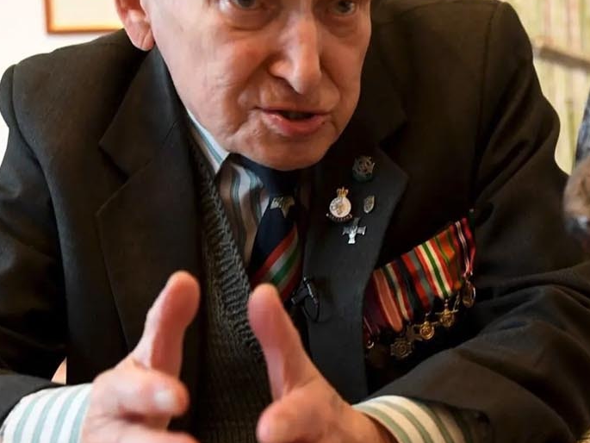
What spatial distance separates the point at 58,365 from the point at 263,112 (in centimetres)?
39

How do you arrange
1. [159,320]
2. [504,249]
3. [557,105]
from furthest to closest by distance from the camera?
[557,105]
[504,249]
[159,320]

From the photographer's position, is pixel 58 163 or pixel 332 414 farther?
pixel 58 163

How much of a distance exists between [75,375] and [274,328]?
0.50 m

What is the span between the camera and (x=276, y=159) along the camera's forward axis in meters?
1.04

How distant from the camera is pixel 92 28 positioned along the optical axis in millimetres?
2865

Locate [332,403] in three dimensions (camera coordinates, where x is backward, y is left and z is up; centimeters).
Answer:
(-76, -3, -12)

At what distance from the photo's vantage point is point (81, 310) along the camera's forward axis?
3.66 feet

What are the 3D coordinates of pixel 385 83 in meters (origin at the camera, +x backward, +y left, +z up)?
(-1.14, -0.09, 0.14)

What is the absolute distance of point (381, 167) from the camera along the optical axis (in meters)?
1.10

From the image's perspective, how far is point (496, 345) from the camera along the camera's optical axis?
923 millimetres

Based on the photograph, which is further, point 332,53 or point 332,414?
point 332,53

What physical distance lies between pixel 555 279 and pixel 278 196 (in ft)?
0.98

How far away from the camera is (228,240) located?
3.72 ft

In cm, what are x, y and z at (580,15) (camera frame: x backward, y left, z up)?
(-281, -75, 54)

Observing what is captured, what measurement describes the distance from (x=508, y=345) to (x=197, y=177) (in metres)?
0.40

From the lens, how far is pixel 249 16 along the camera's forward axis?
3.17ft

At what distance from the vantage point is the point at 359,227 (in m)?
1.08

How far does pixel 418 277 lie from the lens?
1084mm

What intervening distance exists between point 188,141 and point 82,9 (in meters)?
1.83

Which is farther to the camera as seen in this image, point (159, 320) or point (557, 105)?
point (557, 105)

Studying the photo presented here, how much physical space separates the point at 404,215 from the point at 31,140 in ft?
1.25

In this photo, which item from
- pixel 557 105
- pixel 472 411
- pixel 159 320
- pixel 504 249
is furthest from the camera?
pixel 557 105
